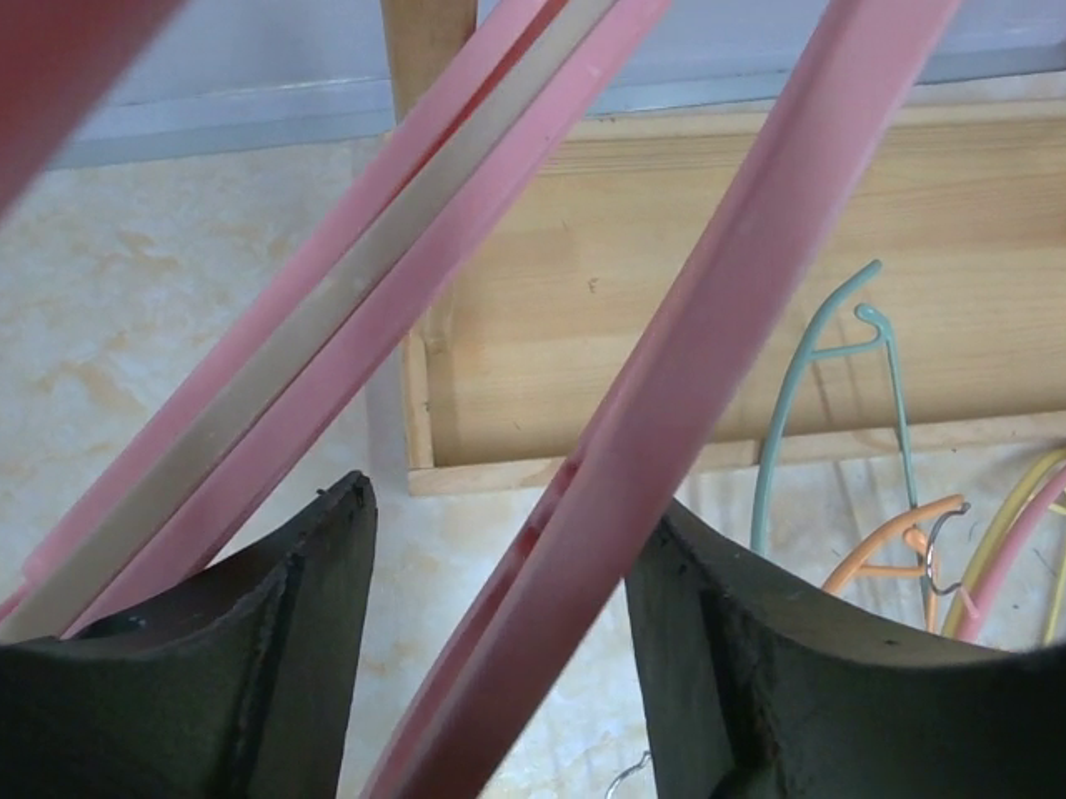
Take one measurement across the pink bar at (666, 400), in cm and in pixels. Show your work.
Real size ≈ 1.3 cm
Endpoints: (622, 374), (712, 428)
Size in pixels = √((712 - 622)² + (428 - 374)²) = 105 px
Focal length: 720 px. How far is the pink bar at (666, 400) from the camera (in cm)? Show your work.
Distance = focal length × real size / size in pixels = 720 × 1.3 / 105 = 8.9 cm
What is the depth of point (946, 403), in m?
0.51
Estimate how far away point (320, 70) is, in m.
0.51
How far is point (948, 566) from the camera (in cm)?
49.8
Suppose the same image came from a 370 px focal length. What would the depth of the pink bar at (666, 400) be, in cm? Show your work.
Distance = focal length × real size / size in pixels = 370 × 1.3 / 105 = 4.6 cm
